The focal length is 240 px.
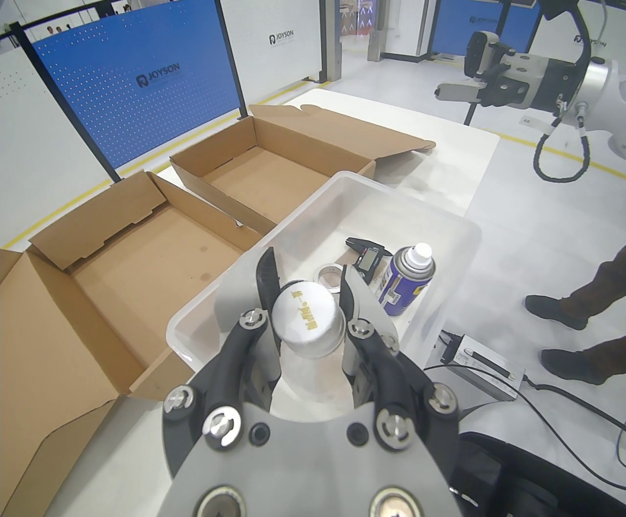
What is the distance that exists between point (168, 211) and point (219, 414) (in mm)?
467

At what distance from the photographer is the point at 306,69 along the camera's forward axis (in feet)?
9.54

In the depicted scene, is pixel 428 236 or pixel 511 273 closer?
pixel 428 236

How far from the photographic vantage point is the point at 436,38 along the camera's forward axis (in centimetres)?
331.3

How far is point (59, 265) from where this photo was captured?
344 mm

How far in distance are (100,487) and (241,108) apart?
10.152 ft

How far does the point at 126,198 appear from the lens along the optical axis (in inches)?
15.43

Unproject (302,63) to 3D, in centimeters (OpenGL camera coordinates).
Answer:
(-6.9, 255.9, -281.5)

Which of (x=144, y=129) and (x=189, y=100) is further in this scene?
(x=189, y=100)

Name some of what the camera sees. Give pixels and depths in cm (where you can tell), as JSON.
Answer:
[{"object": "caliper", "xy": [366, 255], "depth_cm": 34.2}, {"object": "clear bin", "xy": [459, 230]}, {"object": "spray can", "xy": [403, 284], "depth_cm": 23.7}, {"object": "tape ring", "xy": [329, 273]}, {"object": "capped bottle", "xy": [306, 319], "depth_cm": 11.1}]

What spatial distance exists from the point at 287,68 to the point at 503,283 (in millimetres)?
3174

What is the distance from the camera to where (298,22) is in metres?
2.47

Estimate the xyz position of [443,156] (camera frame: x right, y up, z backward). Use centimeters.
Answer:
(30.6, 25.2, -51.7)

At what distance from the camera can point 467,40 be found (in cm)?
311.2

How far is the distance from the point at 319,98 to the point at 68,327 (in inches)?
33.18

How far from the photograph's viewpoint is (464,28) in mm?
3035

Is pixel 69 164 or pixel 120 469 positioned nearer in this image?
pixel 120 469

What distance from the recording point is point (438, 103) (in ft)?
8.13
